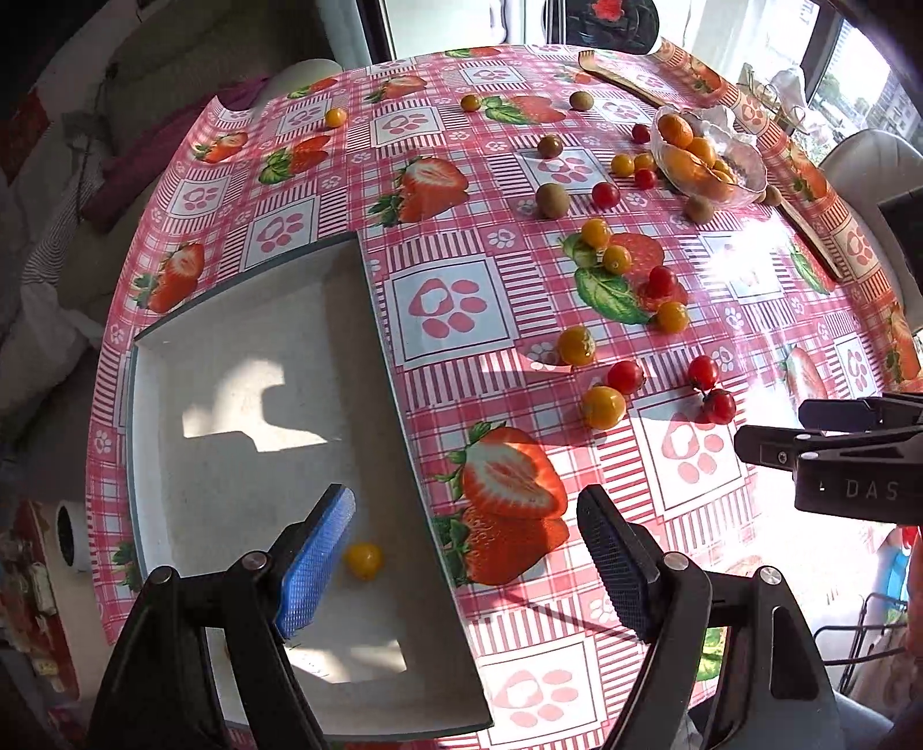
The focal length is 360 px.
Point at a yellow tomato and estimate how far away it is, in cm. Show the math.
Location: (604, 404)
Endpoints: (603, 385), (603, 430)
Apparent span = 430 - 385 = 45 px
Actual span ≈ 2.4 cm
Distance from the camera = focal length · actual span / apparent span = 360 · 2.4 / 45 = 19.2 cm
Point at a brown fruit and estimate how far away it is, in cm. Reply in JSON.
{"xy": [552, 201], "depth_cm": 22.2}
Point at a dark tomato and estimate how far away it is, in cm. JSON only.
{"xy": [703, 371], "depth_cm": 18.2}
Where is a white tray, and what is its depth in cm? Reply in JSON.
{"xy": [261, 397], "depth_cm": 20.7}
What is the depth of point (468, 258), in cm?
23.2
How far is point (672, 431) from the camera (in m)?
0.19
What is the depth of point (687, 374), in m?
0.20
